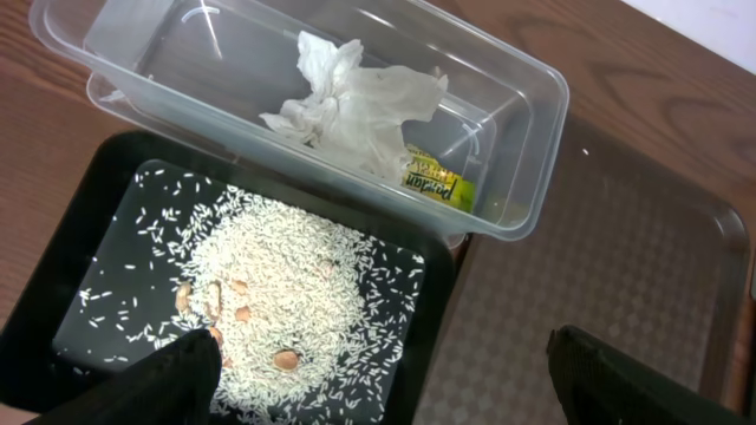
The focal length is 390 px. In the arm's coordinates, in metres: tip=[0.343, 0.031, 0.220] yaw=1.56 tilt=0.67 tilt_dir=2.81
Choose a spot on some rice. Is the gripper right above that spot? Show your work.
Rice: pixel (285, 283)
Spot straight below the gripper: (310, 301)
Gap right in the image ≈ -0.021 m
Gap up in the image ≈ 0.014 m
Image right, in the arm's axes = (cos(yaw), sin(yaw)) = (cos(1.56), sin(1.56)) = (0.011, 1.000)
Image up, in the arm's axes = (-sin(yaw), cos(yaw)) = (-1.000, 0.011)
Move = gap right * image right + gap up * image up = -0.021 * (0.011, 1.000) + 0.014 * (-1.000, 0.011) = (-0.014, -0.021) m
Target = tip + move = (0.343, 0.031) + (-0.014, -0.021) = (0.329, 0.010) m
Distance to move = sqrt((-0.014)^2 + (-0.021)^2) = 0.025 m
Lined up (within 0.02 m)? 0.025 >= 0.02, so no
